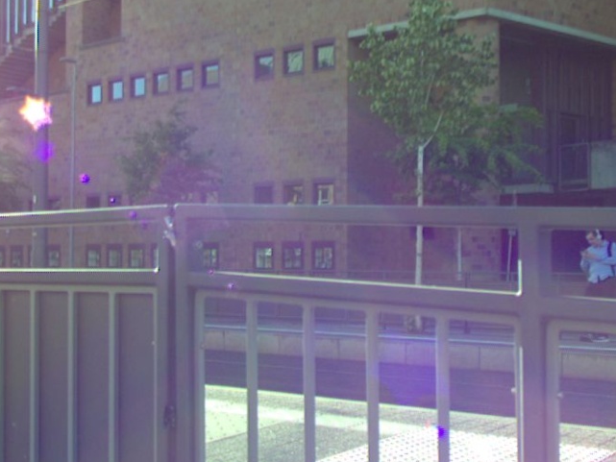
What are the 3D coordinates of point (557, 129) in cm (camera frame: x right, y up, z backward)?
(802, 323, -3288)

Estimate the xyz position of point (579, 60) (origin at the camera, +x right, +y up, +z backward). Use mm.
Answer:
(9618, 5947, -36310)

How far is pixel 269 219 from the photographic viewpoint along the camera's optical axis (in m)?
32.4

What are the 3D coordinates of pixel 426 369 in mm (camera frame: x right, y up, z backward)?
(1445, -1706, -12400)

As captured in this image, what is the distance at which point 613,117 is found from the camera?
115 feet

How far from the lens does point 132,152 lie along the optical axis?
36.2 m

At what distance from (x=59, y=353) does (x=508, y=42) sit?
21.9m

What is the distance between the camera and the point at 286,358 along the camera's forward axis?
13615 millimetres

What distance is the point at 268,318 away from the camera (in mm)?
17302

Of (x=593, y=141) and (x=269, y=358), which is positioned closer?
(x=269, y=358)

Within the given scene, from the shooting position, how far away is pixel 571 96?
3373 cm

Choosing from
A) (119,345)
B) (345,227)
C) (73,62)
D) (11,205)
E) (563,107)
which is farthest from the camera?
(73,62)

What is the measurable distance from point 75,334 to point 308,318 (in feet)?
13.4

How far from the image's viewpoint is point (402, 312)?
629 inches

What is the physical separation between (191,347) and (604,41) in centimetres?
2252

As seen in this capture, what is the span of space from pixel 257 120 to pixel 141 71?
590cm

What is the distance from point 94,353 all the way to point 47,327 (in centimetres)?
238

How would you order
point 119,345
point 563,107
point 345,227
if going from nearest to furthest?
point 119,345, point 345,227, point 563,107

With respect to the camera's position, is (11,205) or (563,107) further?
(563,107)

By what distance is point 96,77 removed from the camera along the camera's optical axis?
37332 mm

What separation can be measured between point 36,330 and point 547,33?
2020 centimetres

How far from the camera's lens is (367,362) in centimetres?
1291

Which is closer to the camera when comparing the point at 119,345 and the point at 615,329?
the point at 615,329
